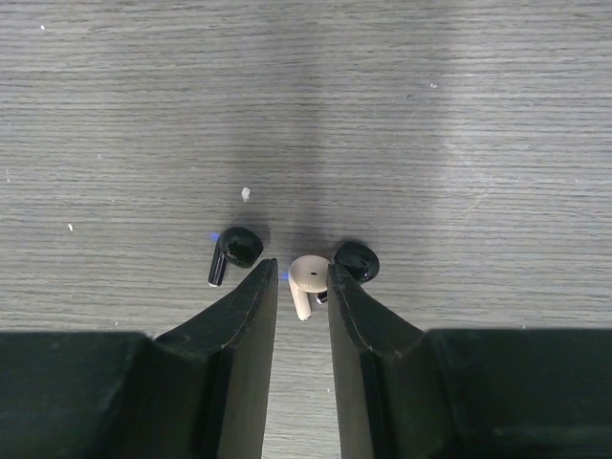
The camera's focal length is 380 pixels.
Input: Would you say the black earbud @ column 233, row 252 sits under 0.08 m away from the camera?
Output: No
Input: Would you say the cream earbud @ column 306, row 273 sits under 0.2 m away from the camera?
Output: Yes
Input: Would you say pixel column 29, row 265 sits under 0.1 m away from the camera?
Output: No
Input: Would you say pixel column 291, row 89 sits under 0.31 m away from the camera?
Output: Yes
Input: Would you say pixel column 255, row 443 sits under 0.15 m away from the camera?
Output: Yes
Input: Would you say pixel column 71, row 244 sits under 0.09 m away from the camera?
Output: No
